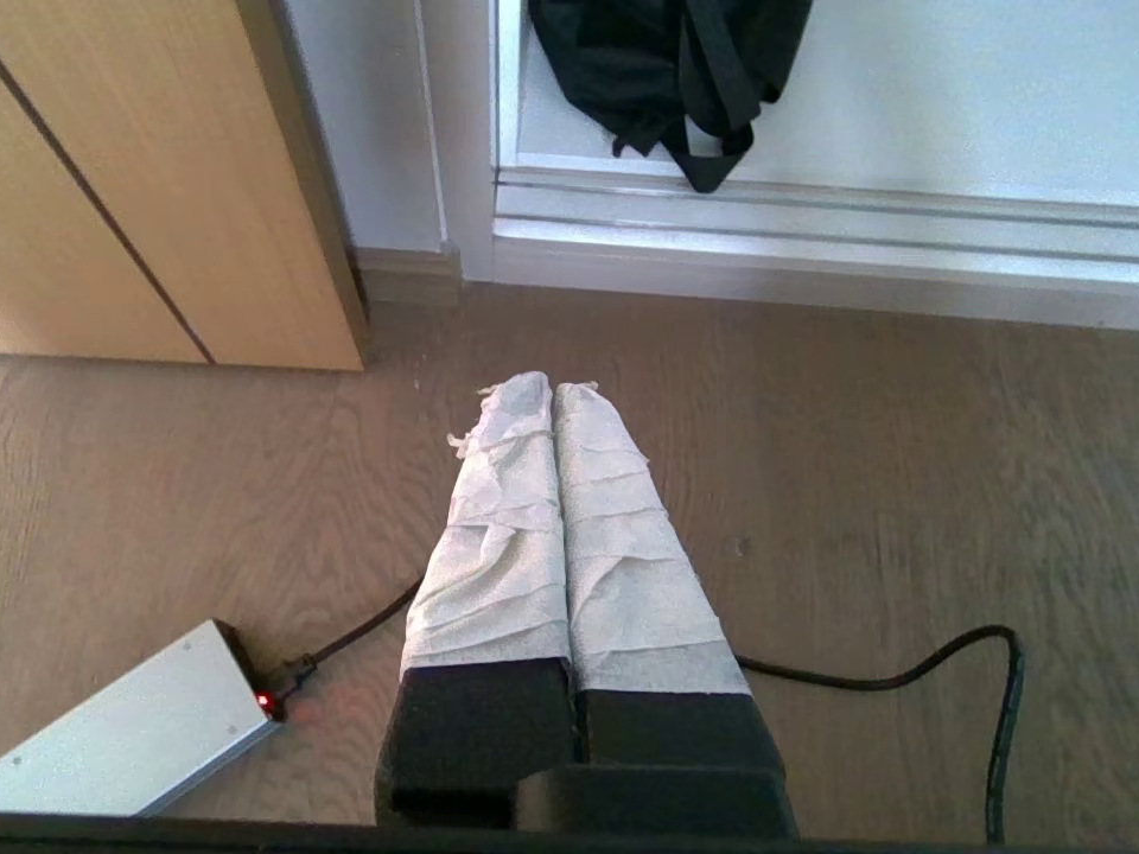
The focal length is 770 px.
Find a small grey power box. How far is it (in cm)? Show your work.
Position in the image: (166, 725)
Endpoints: (94, 695), (168, 805)
Size in pixels = √((168 - 94)² + (805 - 695)²) = 133 px
True size ≈ 10.7 cm
Distance from the camera = focal length · true size / size in pixels = 770 · 10.7 / 133 = 61.9 cm
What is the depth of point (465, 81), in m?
0.581
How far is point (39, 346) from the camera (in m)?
0.760
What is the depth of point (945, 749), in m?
0.641
